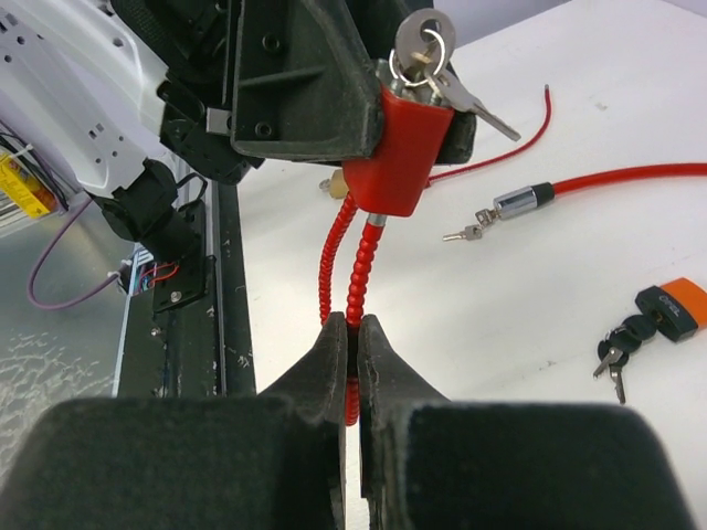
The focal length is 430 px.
Give the depth of the point at (211, 283) relative to the camera. Answer in cm. Return JSON.
Answer: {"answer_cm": 54.5}
Distance of the point at (188, 138) relative to the point at (211, 283)? Answer in cm. Return JSON.
Answer: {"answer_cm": 29.4}
The point at (43, 303) is how far from the camera? Answer in cm. Return JSON.
Answer: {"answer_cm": 62.9}
Hey, which is nearer the camera, the point at (667, 214) or the point at (301, 273)? Return JSON.
Answer: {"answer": "point at (667, 214)"}
The point at (388, 189) is how far from the camera? Answer in cm. Return JSON.
Answer: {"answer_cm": 10.4}
I'm trying to tell which is farther from the camera, the point at (310, 334) or the point at (188, 138). Return JSON.
Answer: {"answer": "point at (310, 334)"}
I want to know how far the point at (388, 189) is from the point at (310, 334). Answer in cm. Return JSON.
Answer: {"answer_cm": 36.7}
